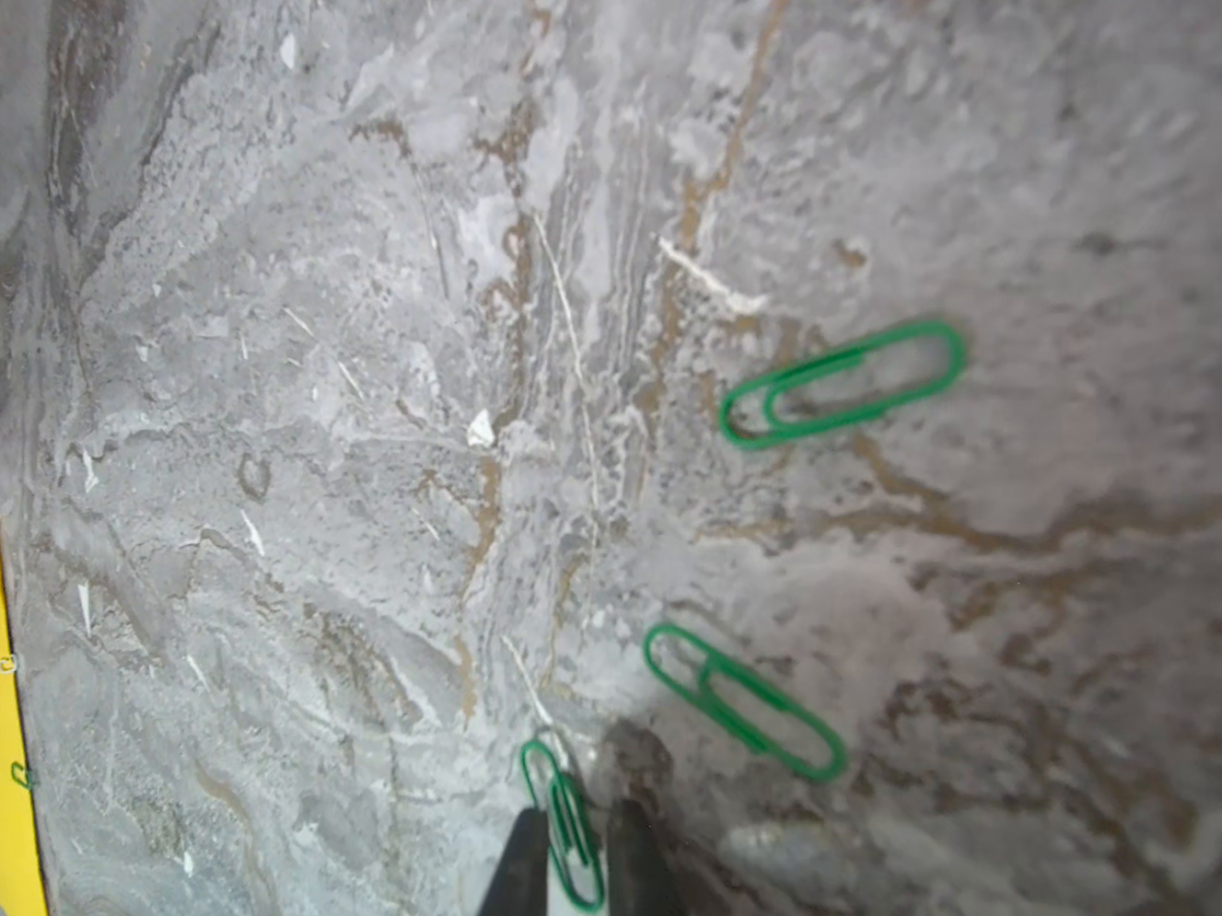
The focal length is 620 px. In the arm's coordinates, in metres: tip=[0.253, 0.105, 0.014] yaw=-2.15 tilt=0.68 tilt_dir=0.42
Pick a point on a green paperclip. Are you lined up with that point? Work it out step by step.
Green paperclip: at (568, 830)
Spot straight below the gripper: (611, 820)
Error right in the image ≈ -0.009 m
Error up in the image ≈ -0.005 m
Image right, in the arm's axes = (cos(yaw), sin(yaw)) = (cos(-2.15), sin(-2.15)) = (-0.547, -0.837)
Image up, in the arm's axes = (-sin(yaw), cos(yaw)) = (0.837, -0.547)
Move = error right × image right + error up × image up = -0.009 × (-0.547, -0.837) + (-0.005) × (0.837, -0.547) = (0.001, 0.010) m
Goal = tip + move = (0.253, 0.105) + (0.001, 0.010) = (0.254, 0.115) m
Length of the move = √(0.001² + 0.010²) = 0.010 m
Lined up (within 0.02 m)? 0.010 < 0.02, so yes
